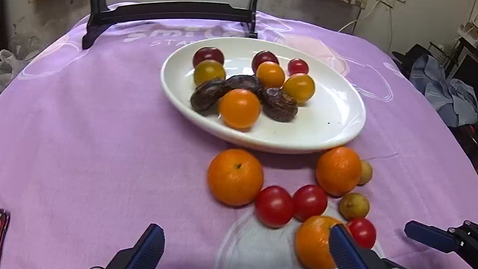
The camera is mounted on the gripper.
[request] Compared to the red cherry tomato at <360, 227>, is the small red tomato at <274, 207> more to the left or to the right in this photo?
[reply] Left
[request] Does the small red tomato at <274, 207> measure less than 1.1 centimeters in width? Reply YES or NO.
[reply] NO
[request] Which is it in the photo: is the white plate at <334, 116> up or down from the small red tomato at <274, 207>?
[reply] Up
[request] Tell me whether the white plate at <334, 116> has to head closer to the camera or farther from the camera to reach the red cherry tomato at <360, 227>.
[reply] Closer
